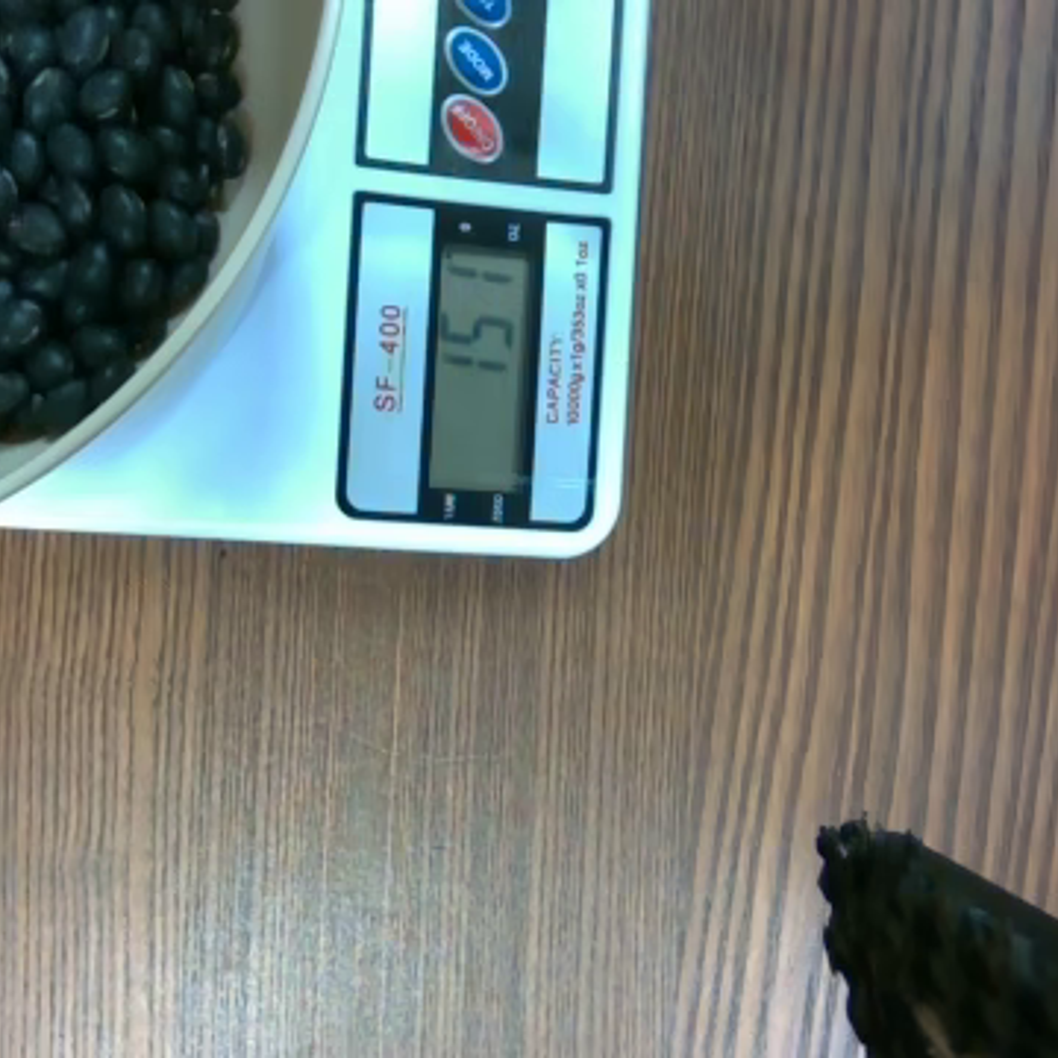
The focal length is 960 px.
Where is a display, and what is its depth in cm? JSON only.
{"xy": [480, 377], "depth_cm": 20.2}
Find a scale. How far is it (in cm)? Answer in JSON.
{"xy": [395, 421], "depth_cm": 19.9}
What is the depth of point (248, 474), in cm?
19.6
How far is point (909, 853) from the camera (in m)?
0.087
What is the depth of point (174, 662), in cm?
21.8
